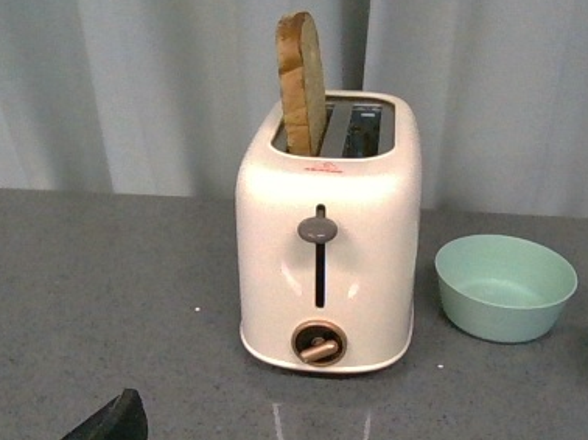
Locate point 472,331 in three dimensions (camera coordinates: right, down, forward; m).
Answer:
(0.147, 0.092, 0.499)

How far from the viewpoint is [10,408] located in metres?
0.441

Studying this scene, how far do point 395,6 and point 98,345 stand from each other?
41.7 centimetres

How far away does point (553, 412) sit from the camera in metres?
0.423

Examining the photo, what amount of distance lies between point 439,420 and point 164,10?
19.45 inches

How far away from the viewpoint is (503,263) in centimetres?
57.2

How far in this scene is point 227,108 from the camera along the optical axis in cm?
71.7

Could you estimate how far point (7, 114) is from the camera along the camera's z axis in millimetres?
731

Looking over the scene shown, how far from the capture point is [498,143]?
690 millimetres

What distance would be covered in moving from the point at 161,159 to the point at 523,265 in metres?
0.424

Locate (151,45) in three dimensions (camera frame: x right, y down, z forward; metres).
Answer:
(-0.147, -0.180, 0.678)

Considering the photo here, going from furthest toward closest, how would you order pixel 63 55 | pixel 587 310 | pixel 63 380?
pixel 63 55
pixel 587 310
pixel 63 380

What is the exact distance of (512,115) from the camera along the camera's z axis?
26.42 inches

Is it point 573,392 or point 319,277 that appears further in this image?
point 573,392

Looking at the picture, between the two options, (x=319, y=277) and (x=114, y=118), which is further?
(x=114, y=118)

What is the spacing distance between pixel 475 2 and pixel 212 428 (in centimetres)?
47.9

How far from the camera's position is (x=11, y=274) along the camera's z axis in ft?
2.009

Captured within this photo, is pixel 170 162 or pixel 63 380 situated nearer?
pixel 63 380

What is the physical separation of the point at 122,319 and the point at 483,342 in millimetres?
308

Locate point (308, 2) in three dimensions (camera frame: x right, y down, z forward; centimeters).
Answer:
(1.6, -20.9, 62.6)

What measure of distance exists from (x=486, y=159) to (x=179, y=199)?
14.35 inches

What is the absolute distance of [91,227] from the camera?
0.704 meters

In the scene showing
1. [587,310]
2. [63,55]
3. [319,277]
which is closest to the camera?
[319,277]
